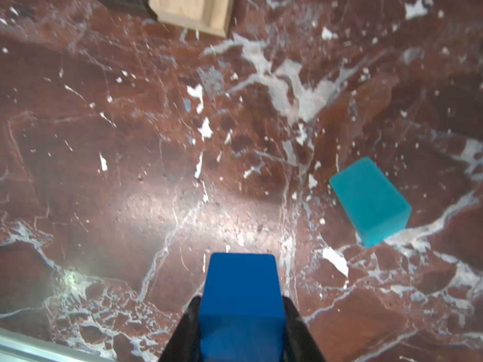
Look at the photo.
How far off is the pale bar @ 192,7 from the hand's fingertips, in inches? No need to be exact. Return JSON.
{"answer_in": 5}

